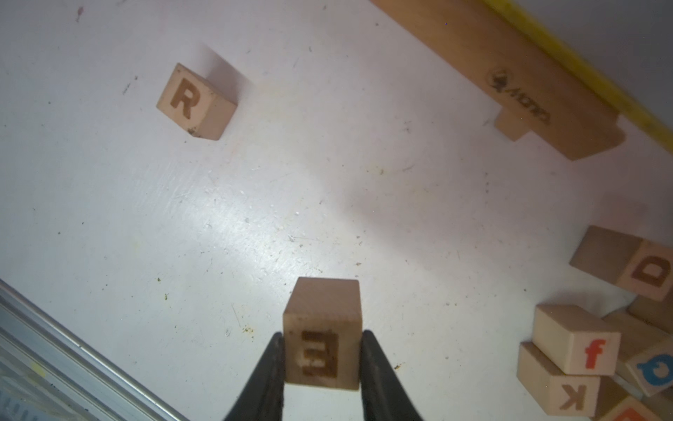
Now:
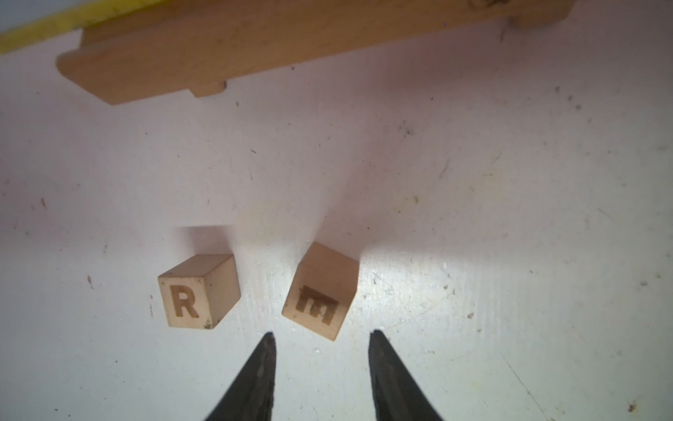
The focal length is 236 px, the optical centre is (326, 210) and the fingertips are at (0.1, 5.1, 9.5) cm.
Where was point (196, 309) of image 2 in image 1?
[191, 111]
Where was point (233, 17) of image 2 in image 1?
out of view
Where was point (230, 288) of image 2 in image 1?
[220, 125]
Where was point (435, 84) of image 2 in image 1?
[439, 116]
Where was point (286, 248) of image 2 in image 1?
[280, 134]
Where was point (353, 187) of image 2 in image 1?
[353, 133]
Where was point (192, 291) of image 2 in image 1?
[200, 97]
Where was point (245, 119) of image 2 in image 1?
[322, 23]
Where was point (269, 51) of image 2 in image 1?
out of view
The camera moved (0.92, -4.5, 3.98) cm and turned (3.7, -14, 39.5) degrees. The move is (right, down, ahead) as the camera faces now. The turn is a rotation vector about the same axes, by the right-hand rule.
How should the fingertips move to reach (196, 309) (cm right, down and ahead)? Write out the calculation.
Same point in image 1: (191, 111)
Lens distortion: small, but non-square pixels can throw off triangulation
Depth ≈ 13.3 cm
Right of the camera ≈ -7.4 cm
Down from the camera ≈ 5.2 cm
Offset = (right, down, depth) - fingertips = (-7.4, 5.2, 13.3) - (0.1, 5.1, 9.5) = (-7.5, 0.1, 3.8) cm
Between the fingers? no
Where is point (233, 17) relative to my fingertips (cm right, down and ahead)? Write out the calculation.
Same point in image 1: out of view, so can't triangulate
Depth ≈ 8.1 cm
Right of the camera ≈ -3.2 cm
Down from the camera ≈ -6.2 cm
Offset = (right, down, depth) - fingertips = (-3.2, -6.2, 8.1) - (0.1, 5.1, 9.5) = (-3.3, -11.3, -1.4) cm
Between the fingers? no
